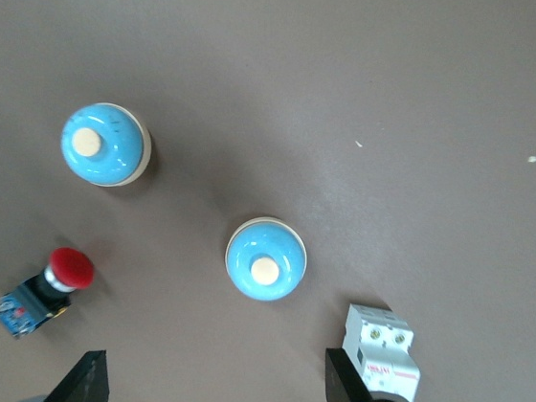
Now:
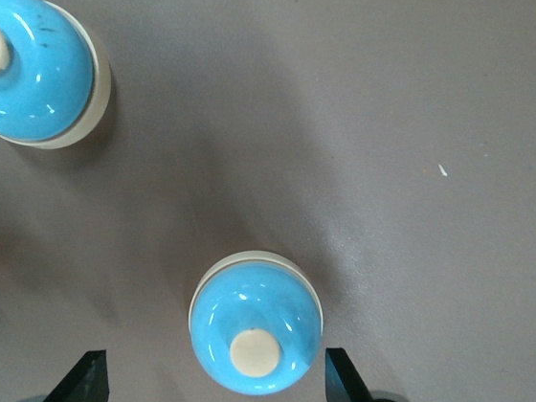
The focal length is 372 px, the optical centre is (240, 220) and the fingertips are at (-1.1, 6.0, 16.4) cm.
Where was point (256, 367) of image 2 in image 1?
[268, 278]
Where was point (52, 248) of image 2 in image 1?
[137, 243]
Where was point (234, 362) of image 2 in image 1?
[255, 279]
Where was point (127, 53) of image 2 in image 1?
[156, 120]
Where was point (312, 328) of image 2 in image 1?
[296, 252]
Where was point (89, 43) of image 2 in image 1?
[136, 121]
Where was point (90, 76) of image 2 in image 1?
[140, 139]
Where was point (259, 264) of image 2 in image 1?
[260, 224]
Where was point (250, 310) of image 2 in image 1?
[258, 248]
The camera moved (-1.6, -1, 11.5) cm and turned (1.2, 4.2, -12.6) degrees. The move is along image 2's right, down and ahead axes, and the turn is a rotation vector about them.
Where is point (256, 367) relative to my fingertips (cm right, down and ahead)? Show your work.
Same point in image 1: (268, 278)
Lens distortion: small
With the camera's turn undone = (268, 278) rotated by (-1.2, -4.2, 12.6) degrees = (227, 288)
Parallax in y = 288 - 367 = -79 px
Pixels from centre = 288 - 220 = 68 px
Depth = (focal length × move down - pixels from centre × move ahead) / parallax = (372 × (-1) - 68 × 11.5) / (-79) = (-372 - 782) / (-79) = -1154 / (-79) = 14.6 cm
Right of the camera = (x - centre x) × depth / focal length = (256 - 240) × 14.6 / 372 = 0.6 cm
Down from the camera = (y - centre y) × depth / focal length = (367 - 220) × 14.6 / 372 = 5.8 cm
Offset = (right, down, depth) - fingertips = (0.6, 5.8, 14.6) - (-1.1, 6.0, 16.4) = (1.7, -0.2, -1.8) cm
Would the fingertips close on that exact spot? yes
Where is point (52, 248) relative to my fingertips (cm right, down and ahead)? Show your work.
Same point in image 1: (137, 243)
Lens distortion: small
With the camera's turn undone = (137, 243) rotated by (-1.2, -4.2, 12.6) degrees = (104, 225)
Parallax in x = 104 - 52 = 52 px
Pixels from centre = 104 - 240 = -136 px
Depth = (focal length × move right - pixels from centre × move ahead) / parallax = (372 × (-1.6) - (-136) × 11.5) / 52 = (-595.2 - (-1564)) / 52 = 968.8 / 52 = 18.6 cm
Right of the camera = (x - centre x) × depth / focal length = (52 - 240) × 18.6 / 372 = -9.4 cm
Down from the camera = (y - centre y) × depth / focal length = (248 - 220) × 18.6 / 372 = 1.4 cm
Offset = (right, down, depth) - fingertips = (-9.4, 1.4, 18.6) - (-1.1, 6.0, 16.4) = (-8.3, -4.6, 2.2) cm
Would the fingertips close on that exact spot? no
